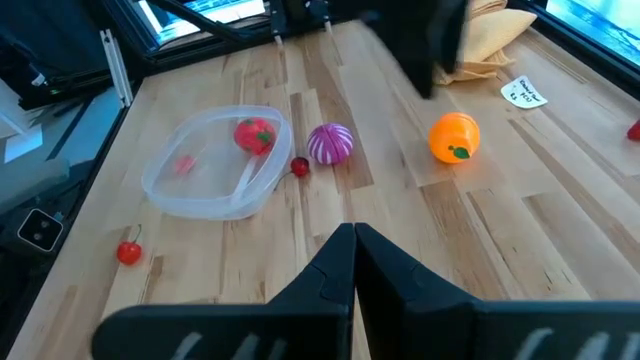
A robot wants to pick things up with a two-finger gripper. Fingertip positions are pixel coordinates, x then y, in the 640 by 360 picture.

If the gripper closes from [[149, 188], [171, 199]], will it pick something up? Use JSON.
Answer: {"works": false, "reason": "slips"}

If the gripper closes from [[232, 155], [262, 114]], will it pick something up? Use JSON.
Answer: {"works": true}

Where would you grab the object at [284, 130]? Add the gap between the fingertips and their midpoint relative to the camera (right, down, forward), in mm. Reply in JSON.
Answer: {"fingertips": [[142, 199], [177, 188]], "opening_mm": 47, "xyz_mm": [-212, 16, 414]}

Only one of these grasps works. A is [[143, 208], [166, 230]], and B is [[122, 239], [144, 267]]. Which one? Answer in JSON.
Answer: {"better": "B", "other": "misses"}

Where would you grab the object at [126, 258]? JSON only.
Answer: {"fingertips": [[115, 270], [147, 239]]}

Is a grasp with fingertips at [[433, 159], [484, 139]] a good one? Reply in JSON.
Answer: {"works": true}

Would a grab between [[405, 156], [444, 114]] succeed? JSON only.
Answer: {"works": false, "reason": "slips"}

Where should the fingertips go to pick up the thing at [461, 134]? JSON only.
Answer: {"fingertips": [[416, 146], [490, 145]]}

